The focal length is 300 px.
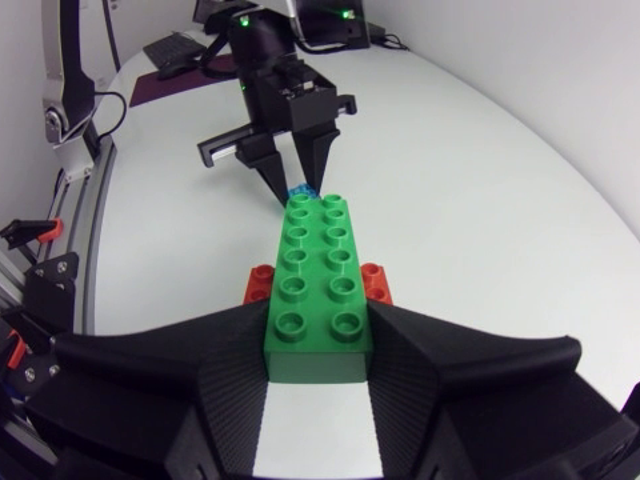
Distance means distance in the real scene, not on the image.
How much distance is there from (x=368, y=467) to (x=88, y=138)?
528 mm

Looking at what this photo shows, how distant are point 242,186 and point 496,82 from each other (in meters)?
0.690

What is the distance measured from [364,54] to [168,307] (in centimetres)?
87.6

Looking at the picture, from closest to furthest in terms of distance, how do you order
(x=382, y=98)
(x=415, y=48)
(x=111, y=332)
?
1. (x=111, y=332)
2. (x=382, y=98)
3. (x=415, y=48)

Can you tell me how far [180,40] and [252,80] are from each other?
993mm

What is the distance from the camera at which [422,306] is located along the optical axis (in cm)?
28.8

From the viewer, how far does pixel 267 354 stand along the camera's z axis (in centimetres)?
8.5

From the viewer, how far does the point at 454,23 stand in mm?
644

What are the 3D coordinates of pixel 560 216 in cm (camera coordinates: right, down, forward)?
(39.0, -3.2, 37.8)

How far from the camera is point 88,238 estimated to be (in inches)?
11.32

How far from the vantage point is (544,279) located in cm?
30.5

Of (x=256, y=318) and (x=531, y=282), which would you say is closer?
(x=256, y=318)

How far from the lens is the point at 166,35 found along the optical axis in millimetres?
2064

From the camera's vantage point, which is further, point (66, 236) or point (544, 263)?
point (544, 263)

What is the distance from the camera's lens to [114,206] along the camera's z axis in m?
0.361

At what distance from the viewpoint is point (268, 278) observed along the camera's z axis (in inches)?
4.68

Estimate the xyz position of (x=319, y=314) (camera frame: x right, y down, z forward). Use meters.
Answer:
(0.000, 0.024, 0.096)
